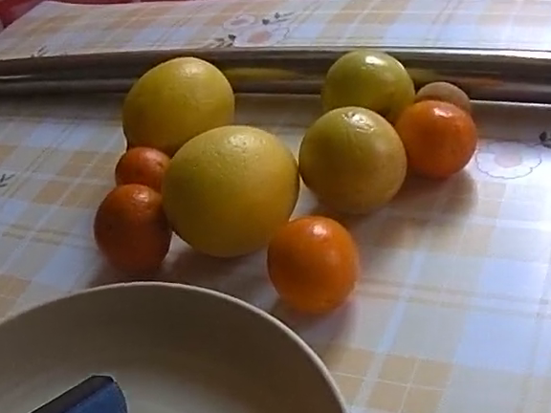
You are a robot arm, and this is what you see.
the tangerine at (315, 263) aperture needed (millimeters): 36
lens-to-long polished metal tube at (533, 77) distance (millimeters): 353
sensor-to-tangerine at (315, 263) distance (millimeters): 271
